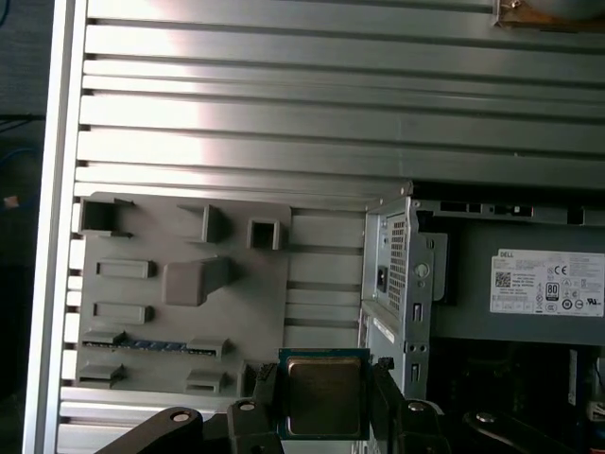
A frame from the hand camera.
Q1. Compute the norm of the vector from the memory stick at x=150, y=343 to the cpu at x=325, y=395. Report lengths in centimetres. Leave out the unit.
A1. 29.7

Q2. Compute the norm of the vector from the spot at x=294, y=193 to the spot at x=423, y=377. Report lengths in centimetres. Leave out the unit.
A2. 23.7

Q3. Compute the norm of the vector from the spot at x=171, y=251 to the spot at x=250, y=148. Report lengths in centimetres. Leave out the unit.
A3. 13.9

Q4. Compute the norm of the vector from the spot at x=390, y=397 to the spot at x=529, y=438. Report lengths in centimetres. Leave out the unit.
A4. 4.0

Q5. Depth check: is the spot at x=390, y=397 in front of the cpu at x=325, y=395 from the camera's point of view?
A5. Yep.

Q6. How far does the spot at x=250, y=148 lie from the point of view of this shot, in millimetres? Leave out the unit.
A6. 412

